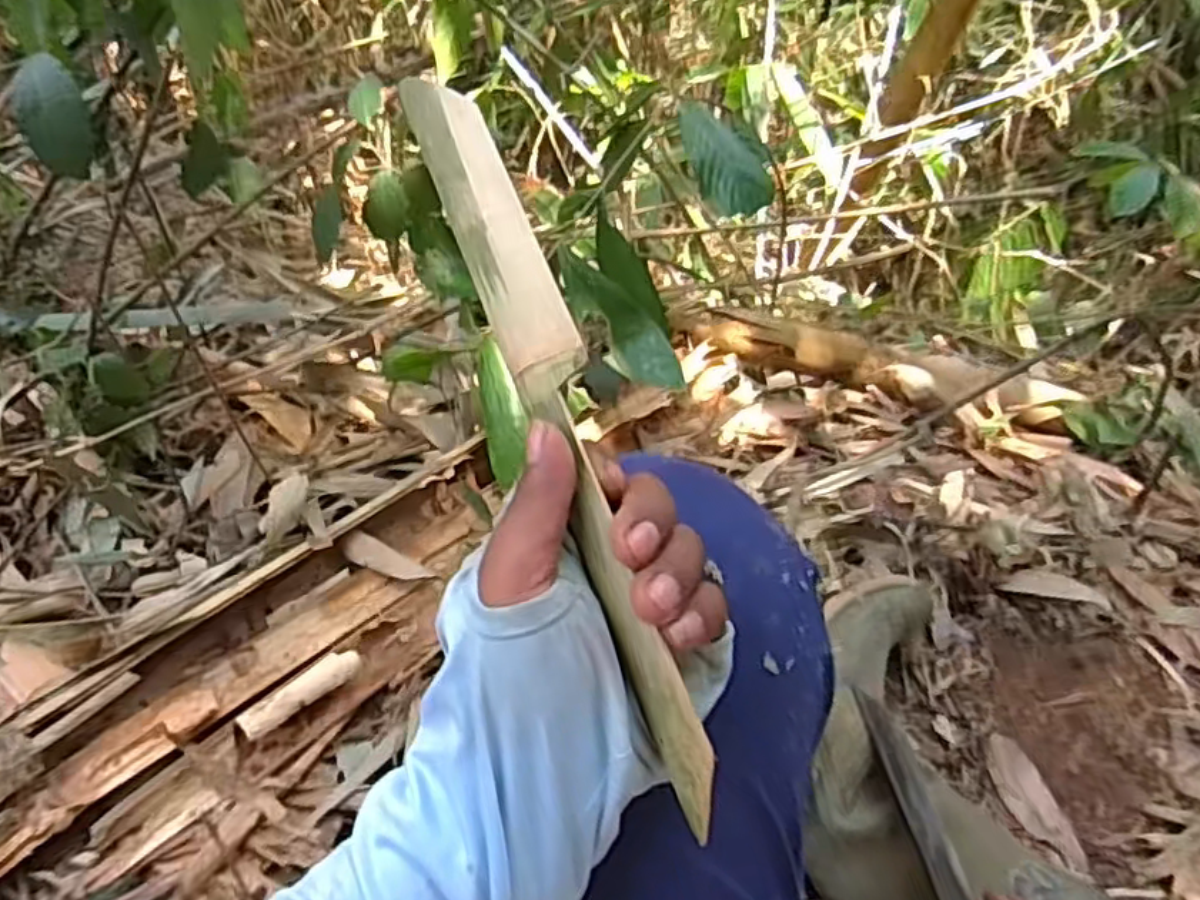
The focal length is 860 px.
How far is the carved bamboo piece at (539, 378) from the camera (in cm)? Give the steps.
Opposite edges: (423, 79), (712, 806)
Actual size ≈ 28.7 cm
Size in pixels = √((712 − 423)² + (806 − 79)²) = 782 px
Depth = focal length × actual size / size in pixels = 860 × 28.7 / 782 = 31.6 cm
